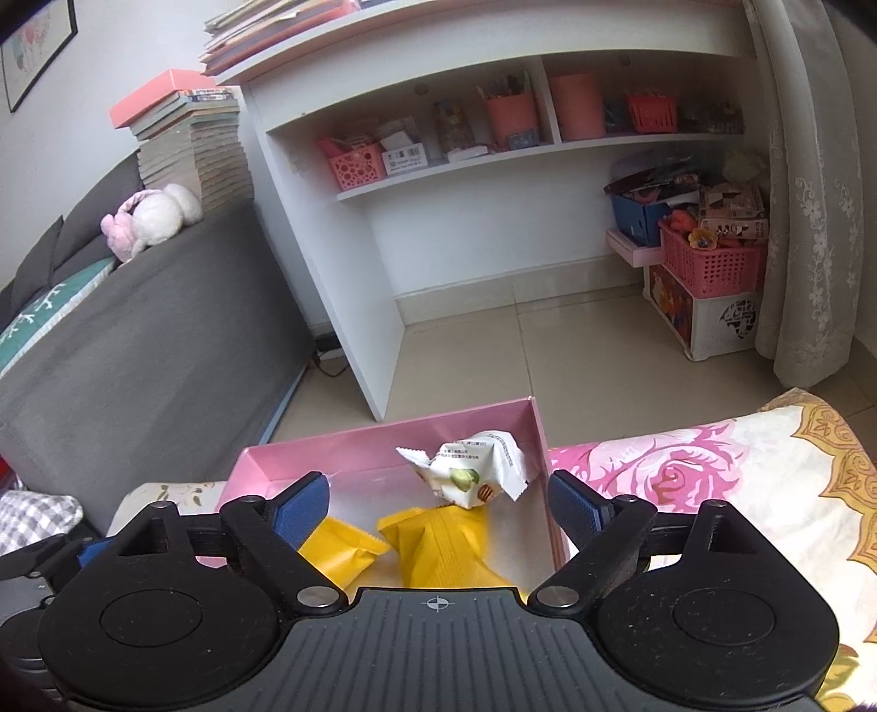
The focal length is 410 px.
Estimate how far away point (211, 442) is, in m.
0.674
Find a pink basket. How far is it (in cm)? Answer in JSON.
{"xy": [360, 166], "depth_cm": 77.3}
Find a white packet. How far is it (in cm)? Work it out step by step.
Location: (467, 473)
Opposite edges: (463, 440), (475, 506)
Span in pixels = √((475 − 463)² + (506 − 440)²) = 67 px
Actual span ≈ 4.1 cm
Depth = focal length × actual span ÷ span in pixels = 410 × 4.1 ÷ 67 = 25.1 cm
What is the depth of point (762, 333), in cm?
60.7
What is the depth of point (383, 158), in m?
0.790
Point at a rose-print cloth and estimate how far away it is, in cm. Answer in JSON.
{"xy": [781, 458], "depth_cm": 22.1}
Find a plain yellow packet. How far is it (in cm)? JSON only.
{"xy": [439, 545], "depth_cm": 20.4}
